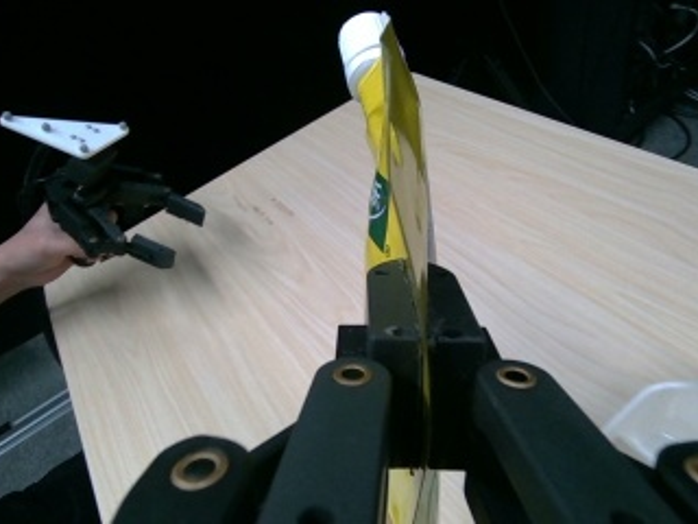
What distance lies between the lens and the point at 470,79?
1550mm

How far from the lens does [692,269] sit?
38.0 cm

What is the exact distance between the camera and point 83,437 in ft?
1.373

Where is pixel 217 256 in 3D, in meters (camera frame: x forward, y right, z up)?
(0.546, -0.151, 0.006)

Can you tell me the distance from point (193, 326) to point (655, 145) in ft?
5.202

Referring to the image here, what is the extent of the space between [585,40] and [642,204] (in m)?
1.122

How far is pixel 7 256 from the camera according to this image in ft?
1.559

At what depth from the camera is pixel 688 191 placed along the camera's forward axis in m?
0.437

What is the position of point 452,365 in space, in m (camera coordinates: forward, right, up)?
(0.077, 0.017, -0.017)

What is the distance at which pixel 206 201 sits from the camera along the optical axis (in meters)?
0.630

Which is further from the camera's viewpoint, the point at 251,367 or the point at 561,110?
the point at 561,110

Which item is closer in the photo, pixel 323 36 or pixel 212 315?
pixel 212 315

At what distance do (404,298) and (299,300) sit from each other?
38.0cm

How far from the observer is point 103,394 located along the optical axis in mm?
447

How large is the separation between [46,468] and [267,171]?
3.449 feet

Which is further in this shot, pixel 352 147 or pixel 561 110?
pixel 561 110

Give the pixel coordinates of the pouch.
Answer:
(398, 186)

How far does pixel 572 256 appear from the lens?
41.9 centimetres
